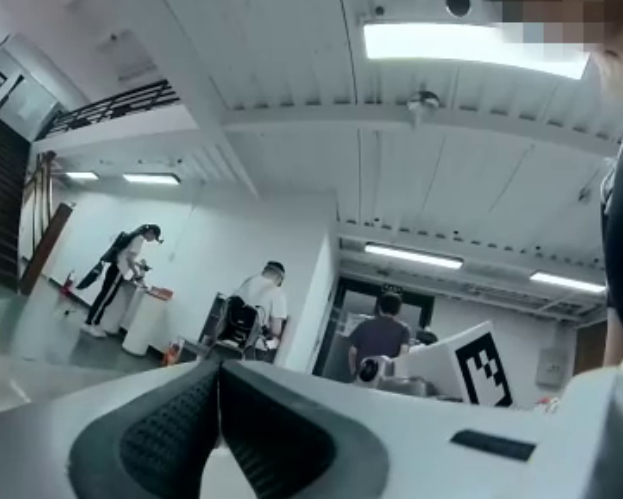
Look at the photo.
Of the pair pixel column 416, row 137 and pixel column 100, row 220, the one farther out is pixel column 100, row 220.
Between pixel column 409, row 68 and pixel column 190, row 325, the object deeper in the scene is pixel column 190, row 325.
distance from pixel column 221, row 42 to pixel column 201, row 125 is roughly 2.6 feet
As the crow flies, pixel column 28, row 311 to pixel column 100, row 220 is 8.8 feet.
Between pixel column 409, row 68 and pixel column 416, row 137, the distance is 2.1 feet.
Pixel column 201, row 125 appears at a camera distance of 6.9 feet.
